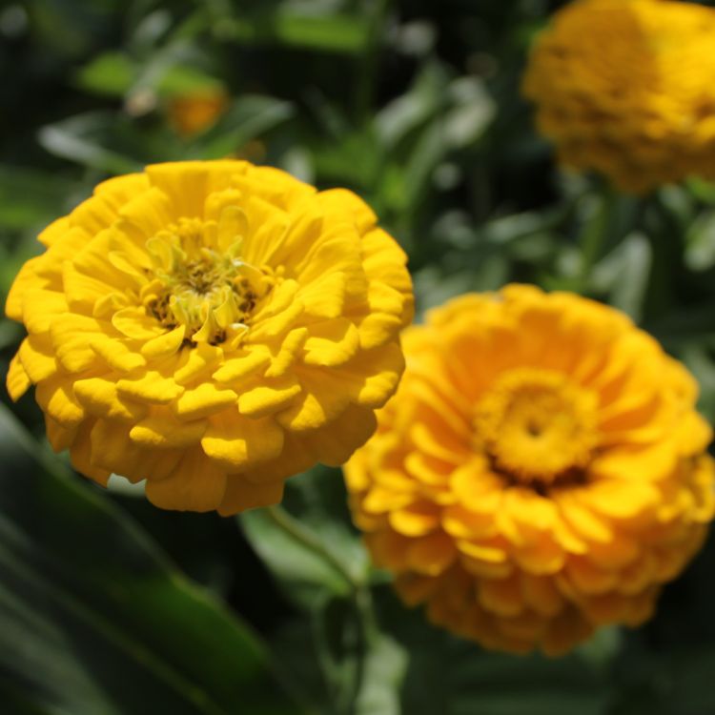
I need the width of the flower center at 202,283.
2.8 cm
Distance from the yellow petal at 241,440 to the flower center at 202,283?
4.7 cm
What's the range from the camera to the yellow petal at 241,440?
28.0 cm
